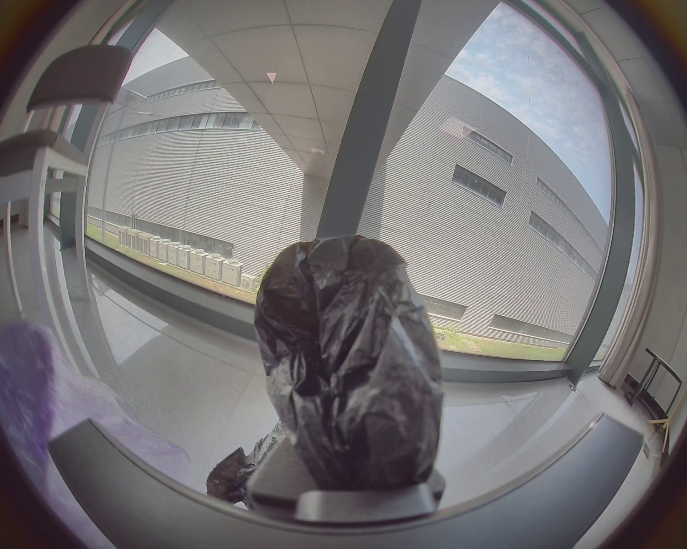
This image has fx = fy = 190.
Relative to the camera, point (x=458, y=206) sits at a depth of 432 mm.
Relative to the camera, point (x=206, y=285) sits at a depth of 514 mm.
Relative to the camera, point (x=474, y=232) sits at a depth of 449 mm.
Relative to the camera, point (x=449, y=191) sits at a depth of 423 mm.
